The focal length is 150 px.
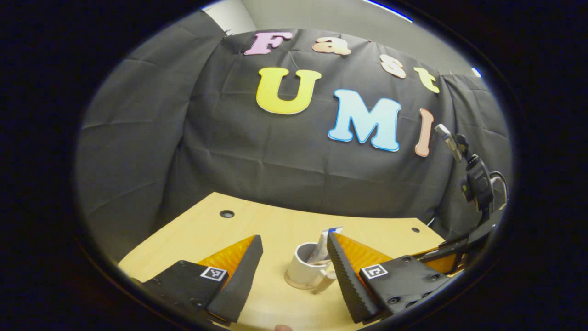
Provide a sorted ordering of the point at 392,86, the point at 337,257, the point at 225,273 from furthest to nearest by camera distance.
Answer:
the point at 392,86 > the point at 337,257 > the point at 225,273

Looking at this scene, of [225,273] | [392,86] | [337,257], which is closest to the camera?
[225,273]

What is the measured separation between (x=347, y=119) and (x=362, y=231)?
0.66 metres

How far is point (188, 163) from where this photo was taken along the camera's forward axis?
0.77 m

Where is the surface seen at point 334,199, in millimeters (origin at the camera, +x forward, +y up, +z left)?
(800, -188, -227)

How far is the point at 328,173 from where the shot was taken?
2.561ft

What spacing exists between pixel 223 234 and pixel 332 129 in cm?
74.8

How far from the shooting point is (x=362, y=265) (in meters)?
0.07

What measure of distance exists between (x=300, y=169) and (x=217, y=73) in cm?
91.8

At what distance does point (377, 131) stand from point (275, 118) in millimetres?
584

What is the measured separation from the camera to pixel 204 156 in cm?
76.5

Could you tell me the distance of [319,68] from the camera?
0.70 metres

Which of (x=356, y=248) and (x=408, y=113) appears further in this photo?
(x=408, y=113)

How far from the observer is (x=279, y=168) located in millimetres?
782

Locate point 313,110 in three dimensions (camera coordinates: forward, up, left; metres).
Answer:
(0.732, 0.368, -0.101)

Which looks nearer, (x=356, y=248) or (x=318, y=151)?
(x=356, y=248)

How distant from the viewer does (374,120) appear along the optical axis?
0.72 metres

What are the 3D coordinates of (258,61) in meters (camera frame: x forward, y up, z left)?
(0.680, 0.795, 0.231)

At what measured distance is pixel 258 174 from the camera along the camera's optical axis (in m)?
0.79

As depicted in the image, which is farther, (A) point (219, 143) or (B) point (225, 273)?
(A) point (219, 143)

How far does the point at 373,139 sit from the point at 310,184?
1.535 ft

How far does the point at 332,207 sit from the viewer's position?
2.647 feet

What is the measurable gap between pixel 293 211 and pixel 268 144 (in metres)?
0.41
